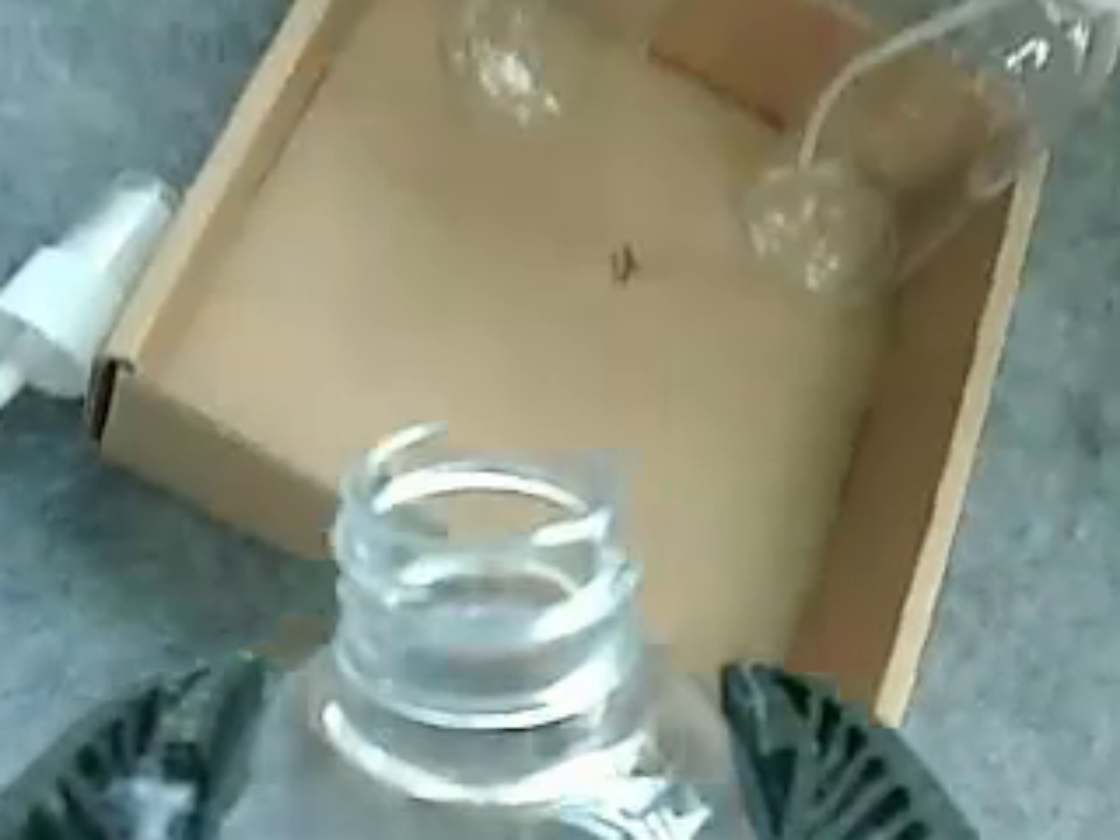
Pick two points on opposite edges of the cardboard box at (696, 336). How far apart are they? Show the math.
True span: about 15.4 cm
Edge pixels: (243, 97), (965, 478)
Apparent span = sqrt((965 - 243)^2 + (478 - 97)^2) = 816 px
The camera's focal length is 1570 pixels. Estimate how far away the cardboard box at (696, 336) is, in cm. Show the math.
Distance = focal length * true span / apparent span = 1570 * 15.4 / 816 = 29.6 cm
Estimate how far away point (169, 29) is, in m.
0.333
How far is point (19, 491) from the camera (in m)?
0.288
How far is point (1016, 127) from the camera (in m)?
0.308
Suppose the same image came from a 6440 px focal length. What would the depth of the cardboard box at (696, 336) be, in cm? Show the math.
Distance = focal length * true span / apparent span = 6440 * 15.4 / 816 = 121.5 cm
